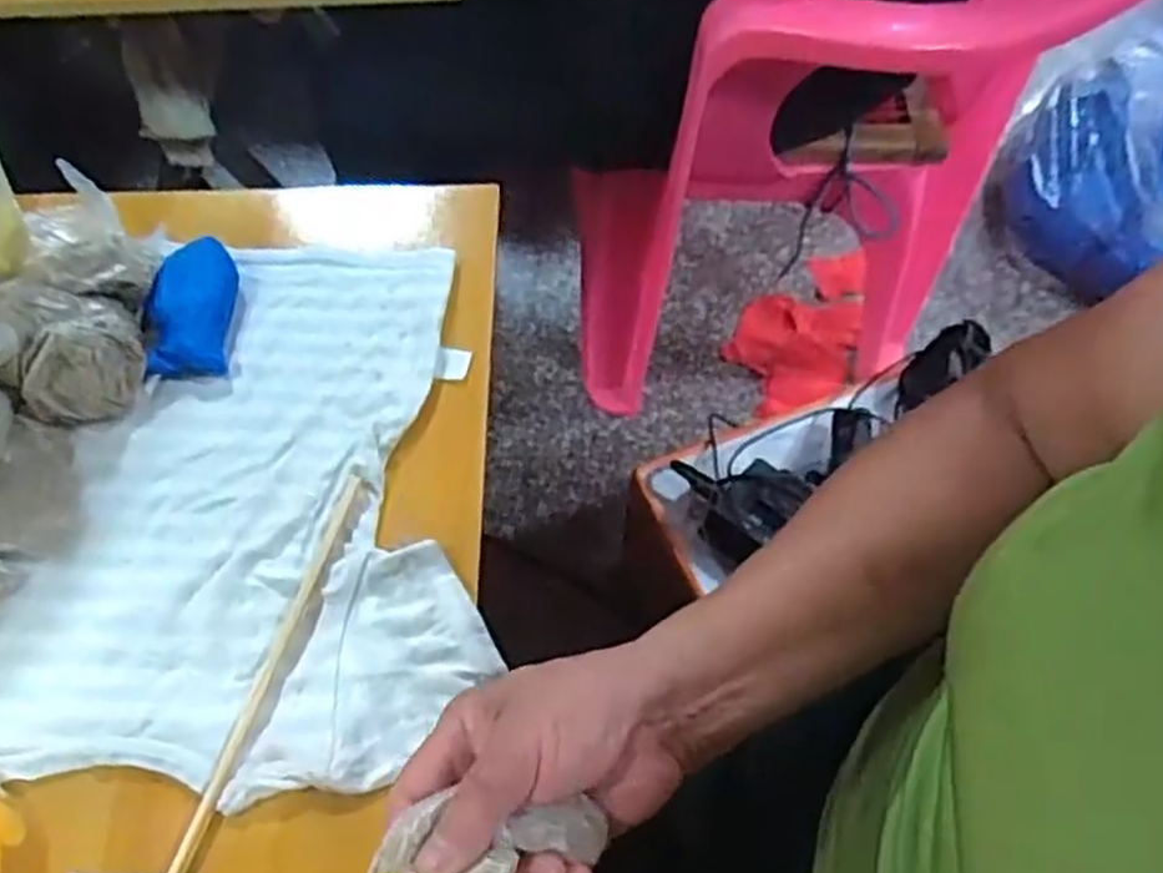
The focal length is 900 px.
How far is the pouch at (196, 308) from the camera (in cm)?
52.2
